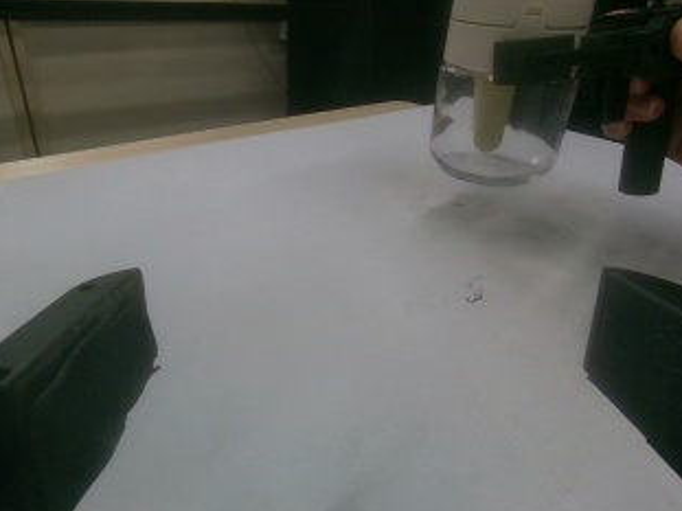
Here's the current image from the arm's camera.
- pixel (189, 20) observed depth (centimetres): 145.8
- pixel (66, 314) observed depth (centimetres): 7.3
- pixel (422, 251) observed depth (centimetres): 31.5
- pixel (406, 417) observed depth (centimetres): 19.4
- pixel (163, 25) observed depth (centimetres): 145.1
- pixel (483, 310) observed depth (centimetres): 26.4
